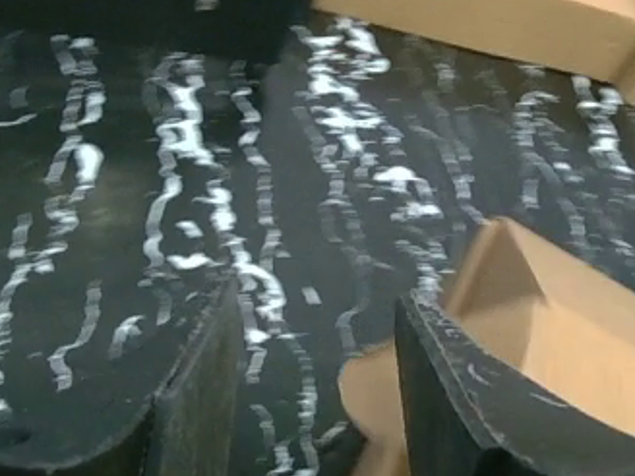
Of pixel (256, 426) and pixel (59, 29), which is a longer way from the camera?
My answer is pixel (59, 29).
Checking: how far is pixel (335, 72) from pixel (455, 0)?
Close to 11.8cm.
Let me check the distance from pixel (469, 132) to pixel (59, 29).
My estimate is 26.8cm.
depth from camera for pixel (469, 132)
51.0cm, roughly.
How far away from the viewer does pixel (415, 182) sit?
Roughly 45.7cm.
